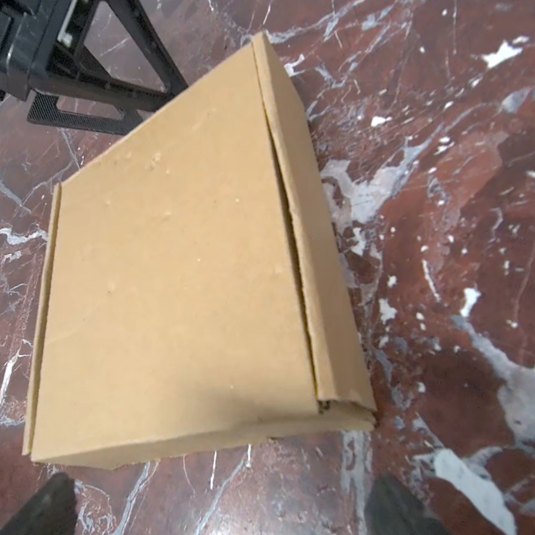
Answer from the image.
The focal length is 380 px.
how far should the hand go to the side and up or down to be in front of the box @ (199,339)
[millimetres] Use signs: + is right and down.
-5, -4

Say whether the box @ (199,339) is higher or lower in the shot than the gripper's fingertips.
higher

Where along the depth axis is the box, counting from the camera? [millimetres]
142

